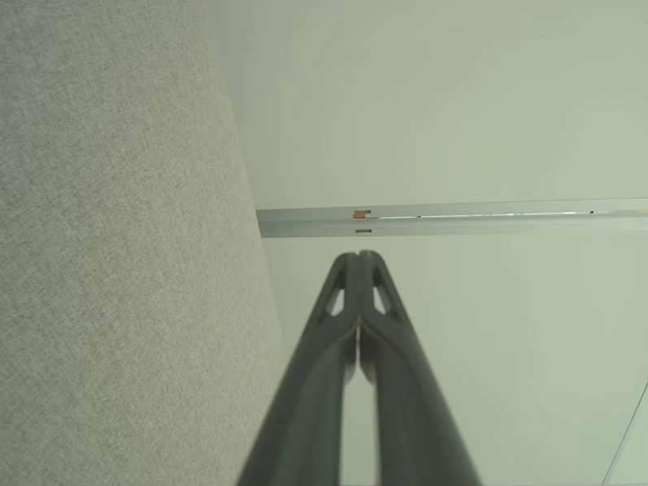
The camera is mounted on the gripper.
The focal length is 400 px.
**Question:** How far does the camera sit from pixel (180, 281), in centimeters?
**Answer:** Close to 29.2 cm.

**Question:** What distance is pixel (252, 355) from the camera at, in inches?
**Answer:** The camera is 17.3 in from pixel (252, 355).

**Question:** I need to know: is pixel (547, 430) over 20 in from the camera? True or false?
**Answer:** true

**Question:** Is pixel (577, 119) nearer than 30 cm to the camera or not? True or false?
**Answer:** false

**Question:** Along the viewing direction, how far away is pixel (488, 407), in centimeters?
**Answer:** 108.7 cm from the camera.

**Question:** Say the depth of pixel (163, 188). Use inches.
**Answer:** Somewhere near 10.7 in.

